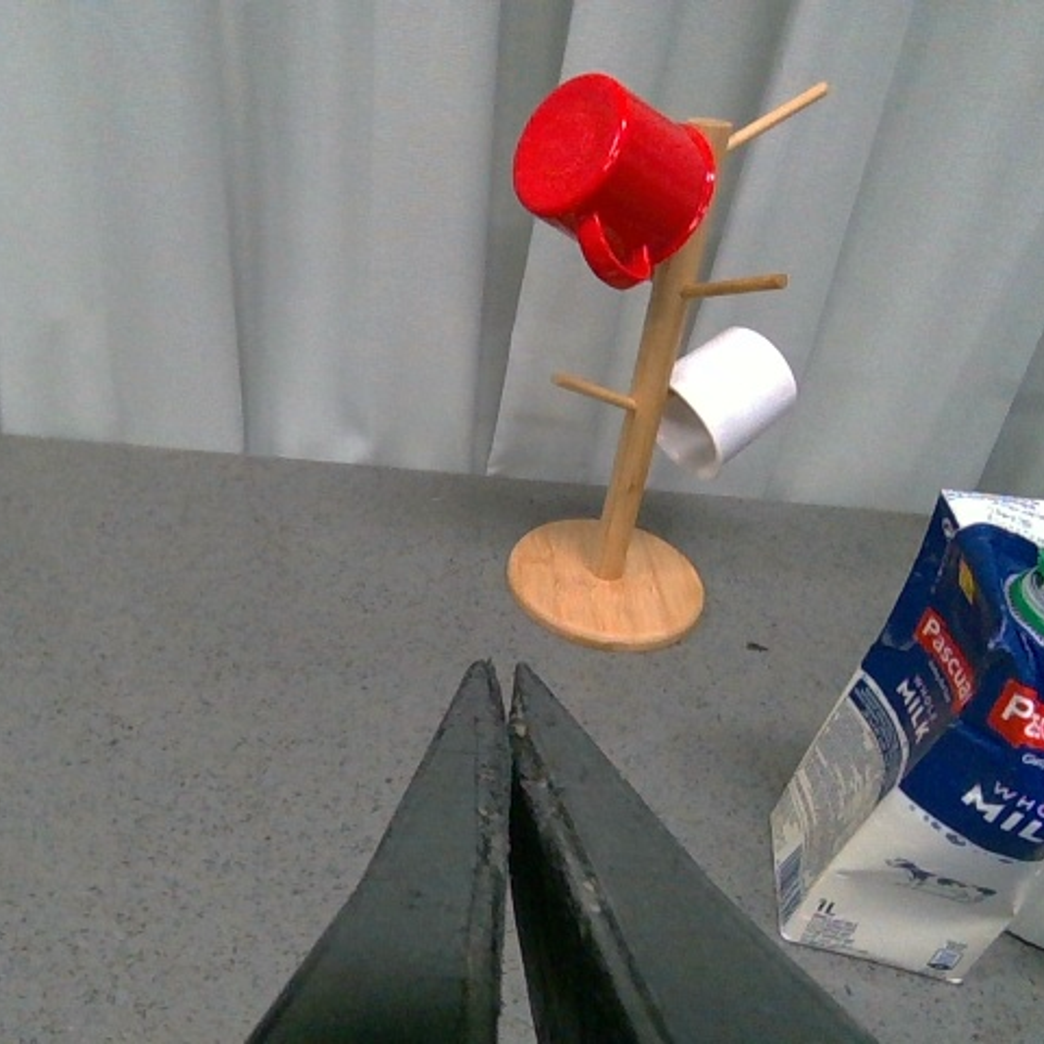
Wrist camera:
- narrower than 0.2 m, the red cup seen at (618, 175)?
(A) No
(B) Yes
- (B) Yes
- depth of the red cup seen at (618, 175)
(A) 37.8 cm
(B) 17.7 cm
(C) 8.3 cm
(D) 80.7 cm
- (A) 37.8 cm
